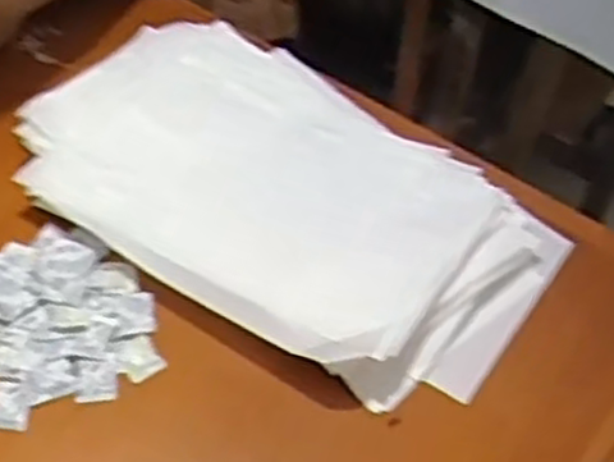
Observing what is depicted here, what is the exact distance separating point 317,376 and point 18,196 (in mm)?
318

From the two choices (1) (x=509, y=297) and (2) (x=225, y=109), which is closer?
(1) (x=509, y=297)

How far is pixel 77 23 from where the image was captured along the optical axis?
39.72 inches

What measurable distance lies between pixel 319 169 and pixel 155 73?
0.621 ft

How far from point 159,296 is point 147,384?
0.08 m

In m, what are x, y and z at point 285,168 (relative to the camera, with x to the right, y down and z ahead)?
(-0.020, -0.058, 0.873)

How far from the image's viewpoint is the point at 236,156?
87.9cm

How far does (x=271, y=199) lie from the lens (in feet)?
2.76

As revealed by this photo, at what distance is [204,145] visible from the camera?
0.89 metres

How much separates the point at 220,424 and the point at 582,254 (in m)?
0.38

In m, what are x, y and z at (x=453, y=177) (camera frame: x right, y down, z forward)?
(0.135, -0.050, 0.874)

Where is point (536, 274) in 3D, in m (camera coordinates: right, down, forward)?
(0.205, 0.039, 0.847)

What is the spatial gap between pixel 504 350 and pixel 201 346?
0.26 m

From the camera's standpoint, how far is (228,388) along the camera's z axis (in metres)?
0.73

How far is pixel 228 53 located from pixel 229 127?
9.7 centimetres

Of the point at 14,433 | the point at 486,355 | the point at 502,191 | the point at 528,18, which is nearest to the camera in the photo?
the point at 14,433

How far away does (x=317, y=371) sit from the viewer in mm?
730

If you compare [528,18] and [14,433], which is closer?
[14,433]

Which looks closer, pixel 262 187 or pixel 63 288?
pixel 63 288

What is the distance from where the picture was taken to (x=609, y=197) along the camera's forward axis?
1894 mm

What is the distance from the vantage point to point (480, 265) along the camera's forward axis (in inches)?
31.75

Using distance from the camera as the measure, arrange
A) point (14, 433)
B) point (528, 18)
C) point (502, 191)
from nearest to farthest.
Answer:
point (14, 433) < point (502, 191) < point (528, 18)

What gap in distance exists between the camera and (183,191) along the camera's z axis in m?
0.83
